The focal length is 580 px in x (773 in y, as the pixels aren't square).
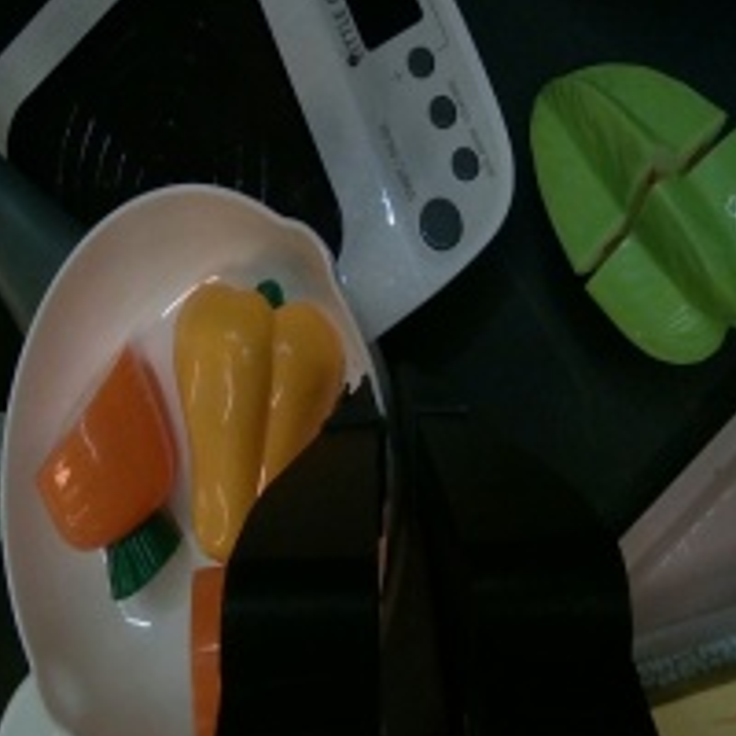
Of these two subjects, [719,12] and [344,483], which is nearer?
[344,483]

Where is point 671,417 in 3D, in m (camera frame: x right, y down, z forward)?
(0.089, 0.011, 0.170)

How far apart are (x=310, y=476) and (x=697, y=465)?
119 millimetres

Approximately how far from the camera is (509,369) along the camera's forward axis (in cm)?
18.5

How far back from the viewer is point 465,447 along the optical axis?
0.100 meters

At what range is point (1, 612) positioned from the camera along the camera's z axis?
0.245m

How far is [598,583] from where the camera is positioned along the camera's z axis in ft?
0.239

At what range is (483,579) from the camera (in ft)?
0.241

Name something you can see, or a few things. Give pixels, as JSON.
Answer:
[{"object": "white scale", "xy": [296, 27]}]

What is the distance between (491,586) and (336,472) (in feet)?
0.102

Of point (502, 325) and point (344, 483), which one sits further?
point (502, 325)

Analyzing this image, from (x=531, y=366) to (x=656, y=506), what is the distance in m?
0.046

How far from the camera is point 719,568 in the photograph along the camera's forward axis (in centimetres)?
16.2

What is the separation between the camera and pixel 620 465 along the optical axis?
0.569ft

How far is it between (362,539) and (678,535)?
124 millimetres

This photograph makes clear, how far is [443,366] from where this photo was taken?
19.1cm

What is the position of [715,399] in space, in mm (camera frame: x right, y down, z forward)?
(100, 7, 166)
